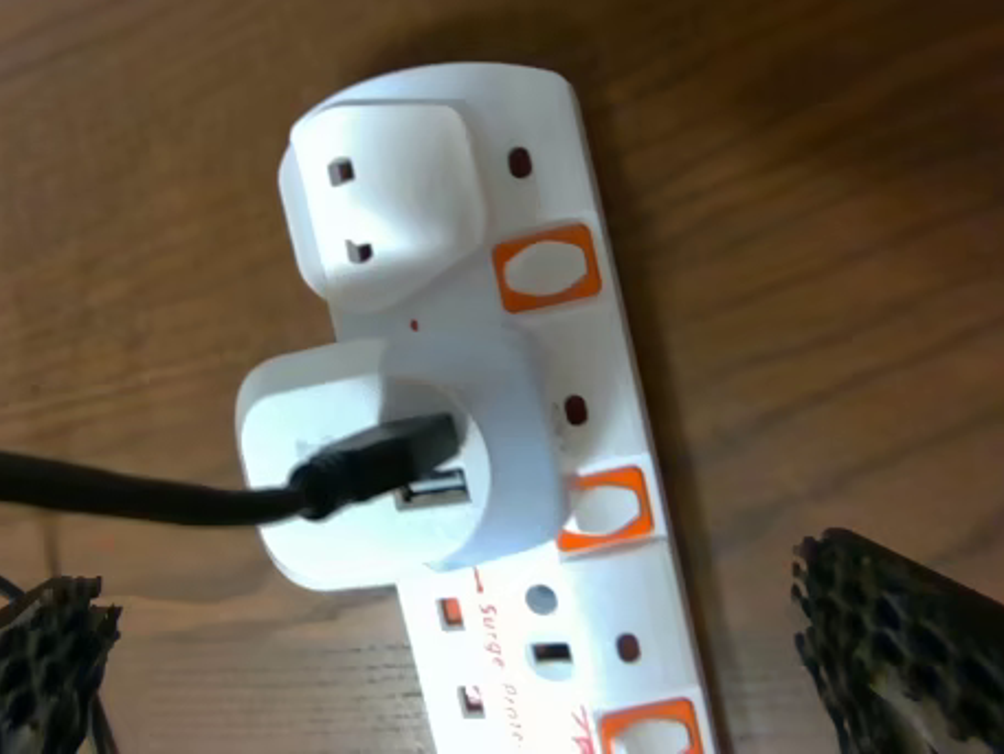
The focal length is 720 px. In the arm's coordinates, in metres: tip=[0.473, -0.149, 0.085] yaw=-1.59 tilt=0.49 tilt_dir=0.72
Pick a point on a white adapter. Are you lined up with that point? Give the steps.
White adapter: pixel (462, 519)
Going straight down, the gripper lands at: (489, 535)
Offset right in the image: about -0.005 m
Offset up in the image: about 0.003 m
Image right, in the arm's axes = (cos(yaw), sin(yaw)) = (cos(-1.59), sin(-1.59)) = (-0.019, -1.000)
Image up, in the arm's axes = (-sin(yaw), cos(yaw)) = (1.000, -0.019)
Move = offset right * image right + offset up * image up = -0.005 * (-0.019, -1.000) + 0.003 * (1.000, -0.019) = (0.003, 0.005) m
Target = tip + move = (0.473, -0.149) + (0.003, 0.005) = (0.476, -0.144) m
Distance to move = sqrt(0.003^2 + 0.005^2) = 0.006 m
Lined up (within 0.02 m)? 0.006 < 0.02, so yes
